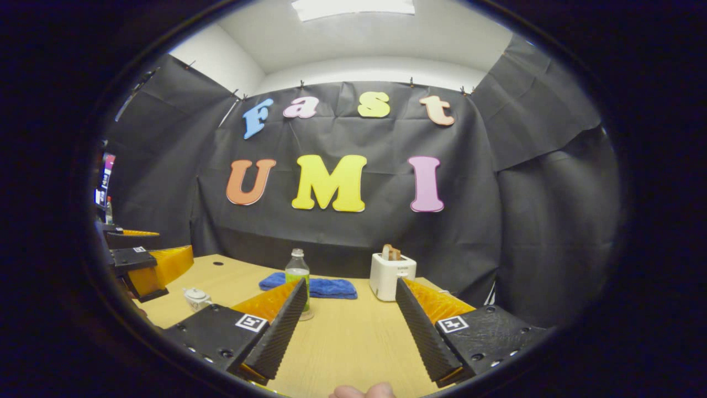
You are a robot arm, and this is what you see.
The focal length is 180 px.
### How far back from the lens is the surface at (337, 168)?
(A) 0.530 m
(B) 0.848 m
(B) 0.848 m

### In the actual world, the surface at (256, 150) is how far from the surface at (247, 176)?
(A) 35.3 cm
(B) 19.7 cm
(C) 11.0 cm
(B) 19.7 cm

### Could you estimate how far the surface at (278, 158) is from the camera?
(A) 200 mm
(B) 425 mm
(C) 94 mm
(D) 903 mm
(D) 903 mm

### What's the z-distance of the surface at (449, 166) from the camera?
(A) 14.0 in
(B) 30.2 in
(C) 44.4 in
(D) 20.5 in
(B) 30.2 in

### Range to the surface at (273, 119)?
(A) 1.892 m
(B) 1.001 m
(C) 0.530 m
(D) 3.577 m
(B) 1.001 m

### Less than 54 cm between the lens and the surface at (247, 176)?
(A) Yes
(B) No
(B) No

